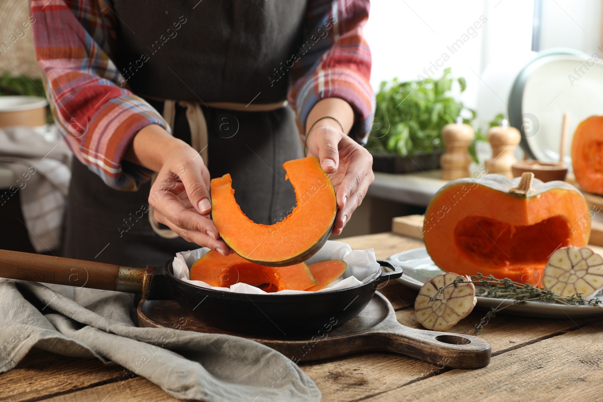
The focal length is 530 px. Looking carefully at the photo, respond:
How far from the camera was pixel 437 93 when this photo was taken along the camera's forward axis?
2447 millimetres

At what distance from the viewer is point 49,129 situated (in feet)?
9.20

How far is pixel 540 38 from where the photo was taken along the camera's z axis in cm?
235

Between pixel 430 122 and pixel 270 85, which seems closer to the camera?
pixel 270 85

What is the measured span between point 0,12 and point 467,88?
2.65 meters

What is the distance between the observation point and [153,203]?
842 mm

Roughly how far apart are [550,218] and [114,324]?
0.79m

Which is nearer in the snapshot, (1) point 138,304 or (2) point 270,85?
(1) point 138,304

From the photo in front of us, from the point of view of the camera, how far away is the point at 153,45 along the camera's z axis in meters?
1.13

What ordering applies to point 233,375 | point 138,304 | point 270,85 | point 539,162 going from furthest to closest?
point 539,162
point 270,85
point 138,304
point 233,375

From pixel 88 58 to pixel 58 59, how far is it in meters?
0.06

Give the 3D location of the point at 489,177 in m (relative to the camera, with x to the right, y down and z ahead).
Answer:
(0.36, -0.05, 1.01)

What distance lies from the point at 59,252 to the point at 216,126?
4.82ft

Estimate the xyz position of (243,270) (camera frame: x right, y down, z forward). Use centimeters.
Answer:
(-9, 11, 82)

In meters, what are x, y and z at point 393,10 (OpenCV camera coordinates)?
(0.46, -0.94, 2.61)

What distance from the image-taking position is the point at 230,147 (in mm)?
1221

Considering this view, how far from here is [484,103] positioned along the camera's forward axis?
7.68 feet

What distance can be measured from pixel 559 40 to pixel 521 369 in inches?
79.9

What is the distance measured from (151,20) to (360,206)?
1505 mm

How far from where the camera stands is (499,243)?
993 millimetres

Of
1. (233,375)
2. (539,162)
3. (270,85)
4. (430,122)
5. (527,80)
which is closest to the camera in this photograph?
(233,375)

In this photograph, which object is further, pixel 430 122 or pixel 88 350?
pixel 430 122

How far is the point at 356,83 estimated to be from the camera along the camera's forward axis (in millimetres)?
1143
